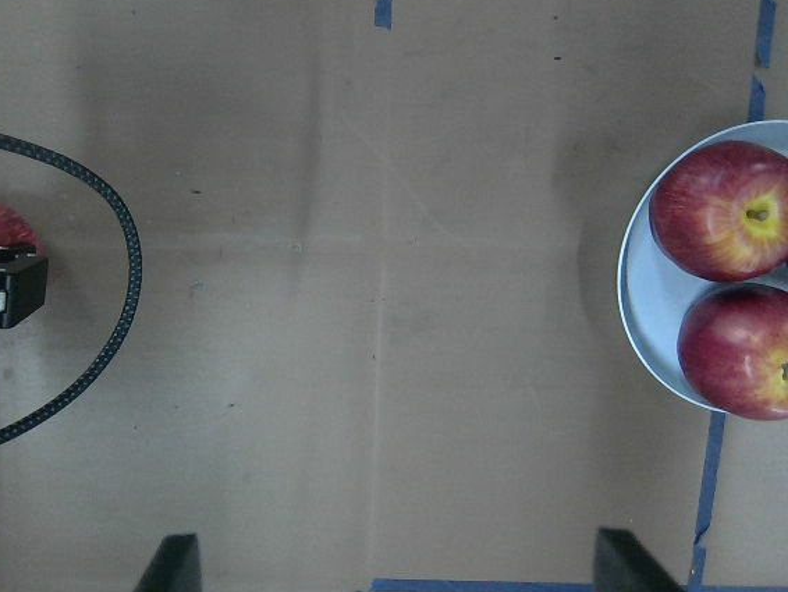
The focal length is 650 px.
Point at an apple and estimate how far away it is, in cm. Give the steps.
Position in the image: (719, 209)
Endpoints: (719, 142), (719, 280)
Span in the image = 280 − 142 = 138 px
Physical span ≈ 7.6 cm
Distance from the camera = focal length × physical span / span in the image = 650 × 7.6 / 138 = 35.8 cm
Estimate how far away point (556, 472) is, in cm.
43.9
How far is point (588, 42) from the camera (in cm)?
39.3
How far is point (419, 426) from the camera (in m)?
0.434
